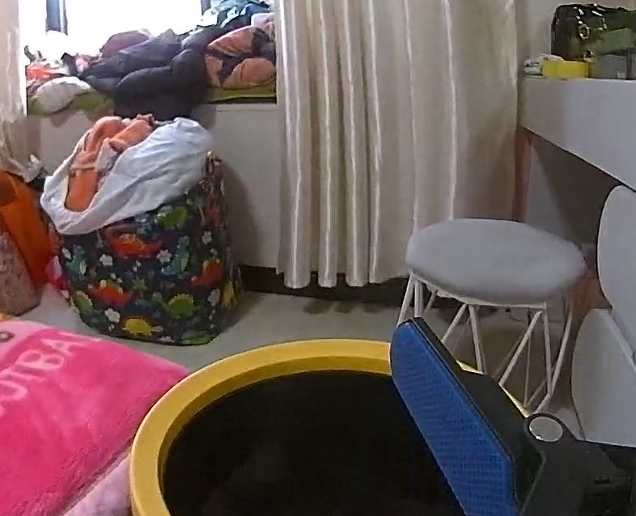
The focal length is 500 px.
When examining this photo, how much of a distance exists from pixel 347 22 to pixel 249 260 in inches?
32.56

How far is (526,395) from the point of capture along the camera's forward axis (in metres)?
1.08

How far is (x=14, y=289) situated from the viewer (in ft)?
4.65

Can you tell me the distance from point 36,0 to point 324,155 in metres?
2.00

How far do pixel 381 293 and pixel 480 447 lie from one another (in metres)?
1.53

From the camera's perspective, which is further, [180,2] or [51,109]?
[180,2]

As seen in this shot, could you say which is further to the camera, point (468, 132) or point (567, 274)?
point (468, 132)

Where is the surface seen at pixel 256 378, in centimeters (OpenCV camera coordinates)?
(-4.7, 10.1, 40.5)

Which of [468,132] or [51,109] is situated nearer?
[468,132]

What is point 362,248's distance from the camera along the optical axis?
57.10 inches

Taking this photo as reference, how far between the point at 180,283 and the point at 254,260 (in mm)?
396

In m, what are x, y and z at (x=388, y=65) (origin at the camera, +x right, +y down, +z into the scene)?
(0.212, -0.513, 1.285)

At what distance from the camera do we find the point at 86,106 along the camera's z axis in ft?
5.31

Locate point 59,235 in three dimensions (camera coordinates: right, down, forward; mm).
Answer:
(-718, -50, 1259)

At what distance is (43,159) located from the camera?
1.74 metres

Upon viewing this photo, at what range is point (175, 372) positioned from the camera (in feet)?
1.50

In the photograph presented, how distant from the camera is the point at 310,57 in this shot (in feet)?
4.11

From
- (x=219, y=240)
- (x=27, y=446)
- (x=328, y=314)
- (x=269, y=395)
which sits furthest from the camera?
(x=328, y=314)

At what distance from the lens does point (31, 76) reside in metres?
1.66

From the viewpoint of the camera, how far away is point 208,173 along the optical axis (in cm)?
132.3

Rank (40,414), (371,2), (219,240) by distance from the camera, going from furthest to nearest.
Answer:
1. (219,240)
2. (371,2)
3. (40,414)

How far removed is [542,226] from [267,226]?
2.857ft

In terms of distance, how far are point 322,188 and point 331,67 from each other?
0.33 metres
